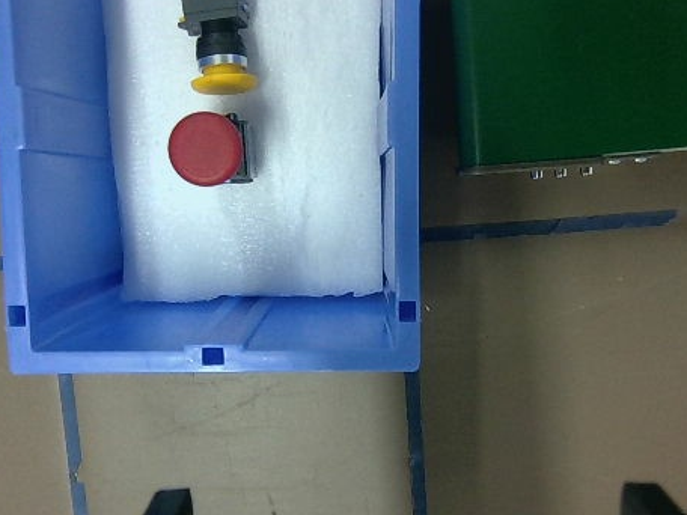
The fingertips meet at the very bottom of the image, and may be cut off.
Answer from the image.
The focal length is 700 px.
What is the forward (approach-axis) distance from the jaw tips to the red-capped button?
20.9cm

Should you shift left or right to be lined up with the red-capped button?
left

Up or down in my own frame, to aim at the red-capped button?
up

